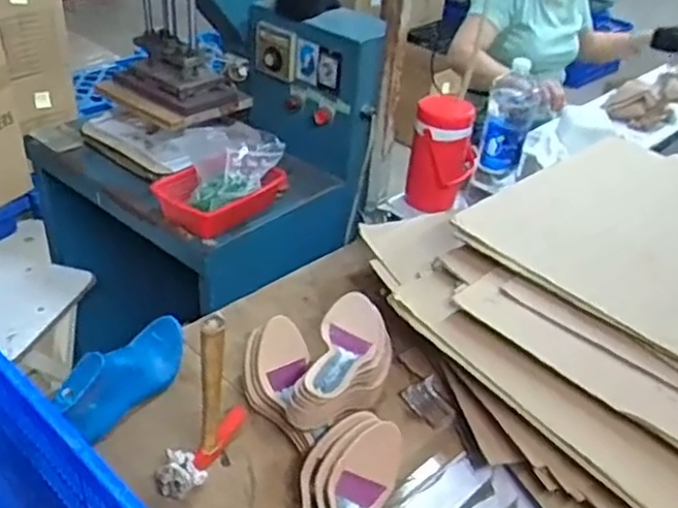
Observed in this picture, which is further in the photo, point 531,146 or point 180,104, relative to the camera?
point 531,146

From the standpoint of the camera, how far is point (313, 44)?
139.0 centimetres

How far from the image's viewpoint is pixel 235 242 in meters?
1.29

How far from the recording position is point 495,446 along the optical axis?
90.6 cm

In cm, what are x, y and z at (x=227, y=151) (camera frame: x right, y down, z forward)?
(-18.7, -17.3, 116.4)

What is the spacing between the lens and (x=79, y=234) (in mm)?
1597

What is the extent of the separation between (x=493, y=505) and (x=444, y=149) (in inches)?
28.51

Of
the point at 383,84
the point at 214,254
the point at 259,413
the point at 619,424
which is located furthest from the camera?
the point at 383,84

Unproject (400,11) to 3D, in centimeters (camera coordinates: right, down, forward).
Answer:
(11.3, -44.5, 127.7)

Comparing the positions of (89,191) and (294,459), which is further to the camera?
(89,191)

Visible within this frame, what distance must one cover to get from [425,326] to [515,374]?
0.14 metres

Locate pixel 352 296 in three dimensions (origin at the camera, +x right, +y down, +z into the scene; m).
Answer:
(0.021, 0.064, 1.029)

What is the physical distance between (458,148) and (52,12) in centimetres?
194.7

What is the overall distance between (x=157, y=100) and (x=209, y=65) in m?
0.14

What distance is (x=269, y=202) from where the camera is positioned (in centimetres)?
132.8

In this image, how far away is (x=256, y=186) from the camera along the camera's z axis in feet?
4.11

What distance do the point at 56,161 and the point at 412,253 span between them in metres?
0.80

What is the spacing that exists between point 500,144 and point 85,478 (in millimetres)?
987

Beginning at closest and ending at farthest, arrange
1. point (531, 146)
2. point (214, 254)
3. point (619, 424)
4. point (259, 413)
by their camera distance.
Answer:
point (619, 424) < point (259, 413) < point (214, 254) < point (531, 146)

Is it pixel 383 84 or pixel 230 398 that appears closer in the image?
pixel 230 398

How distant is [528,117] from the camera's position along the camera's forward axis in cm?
132.6

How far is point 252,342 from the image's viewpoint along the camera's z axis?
38.86 inches

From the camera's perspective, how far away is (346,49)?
1.33 metres
